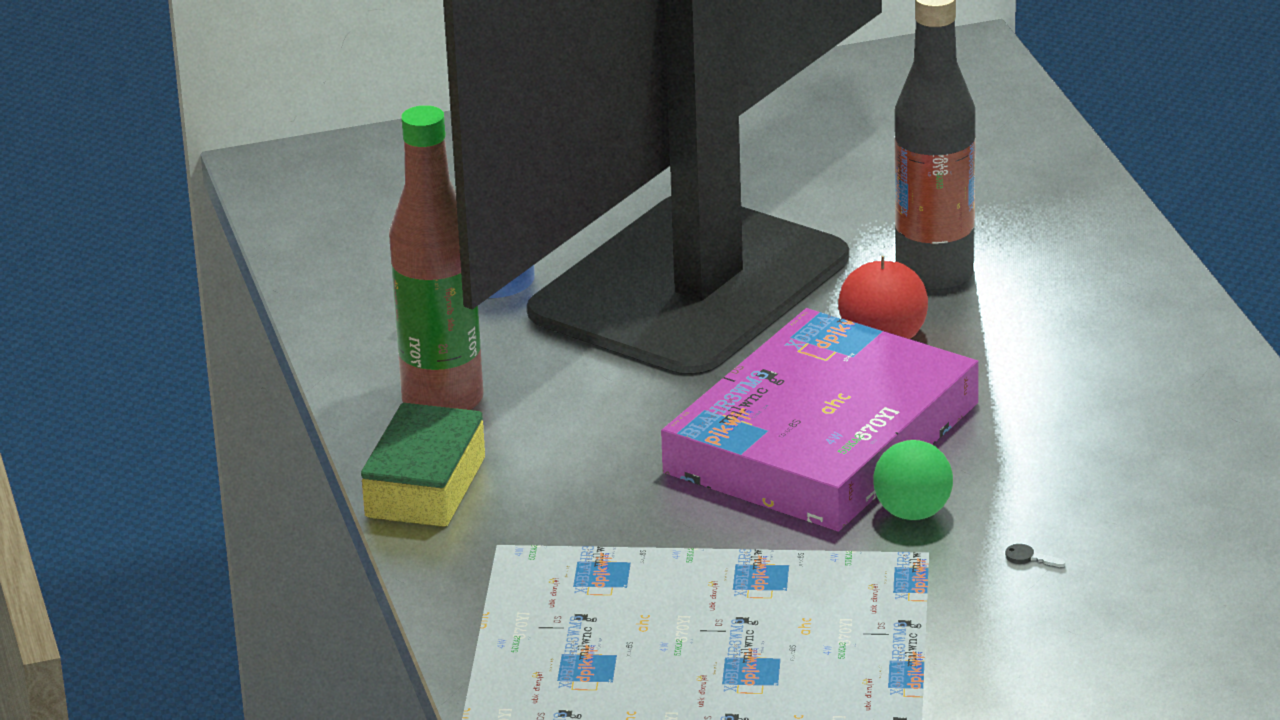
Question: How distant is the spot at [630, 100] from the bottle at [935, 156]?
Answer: approx. 0.8 feet

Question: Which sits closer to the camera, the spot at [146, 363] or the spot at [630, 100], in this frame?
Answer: the spot at [630, 100]

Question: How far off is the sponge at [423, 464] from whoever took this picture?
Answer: approx. 9.4 feet

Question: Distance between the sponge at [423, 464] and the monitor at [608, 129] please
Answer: approx. 1.0 feet

